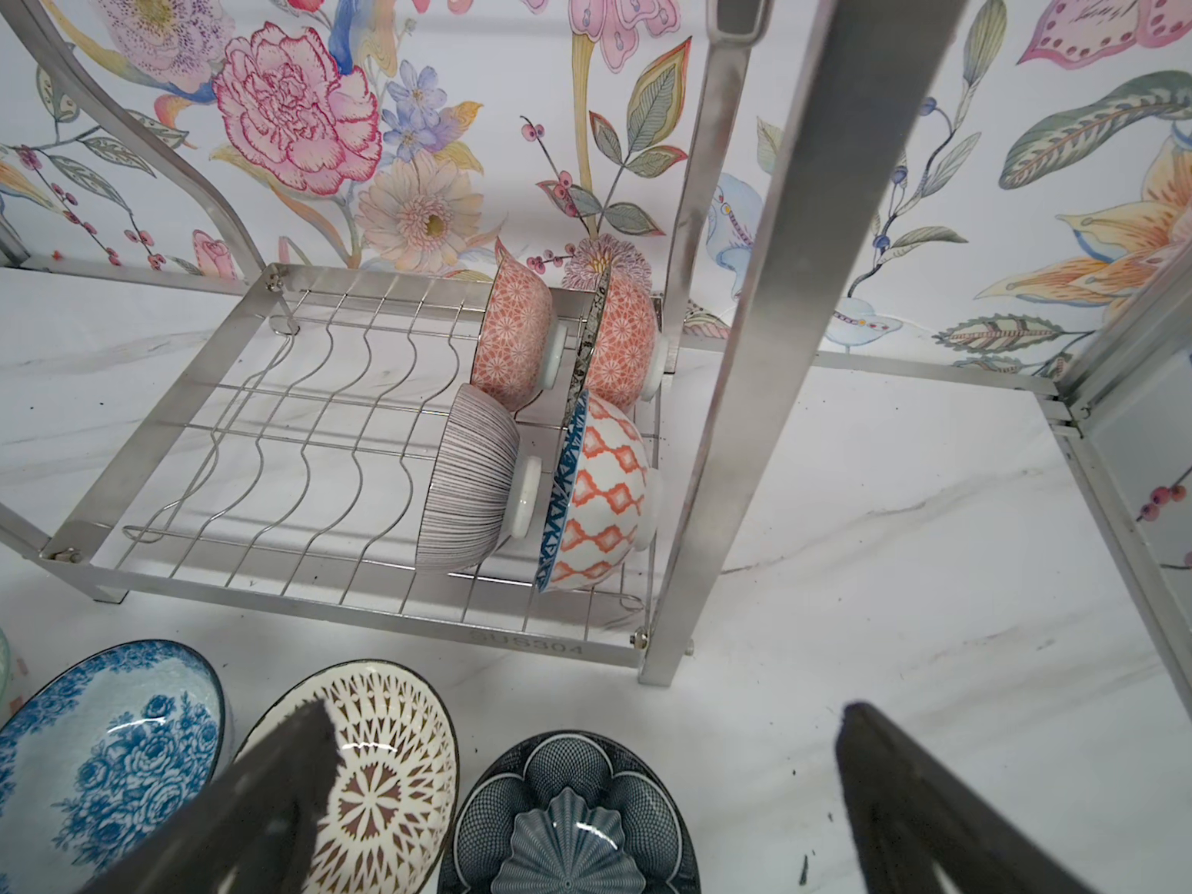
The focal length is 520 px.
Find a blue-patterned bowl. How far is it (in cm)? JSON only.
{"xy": [571, 843], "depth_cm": 26.6}
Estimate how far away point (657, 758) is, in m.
0.30
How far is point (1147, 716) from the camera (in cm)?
31.4
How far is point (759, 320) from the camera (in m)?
0.12
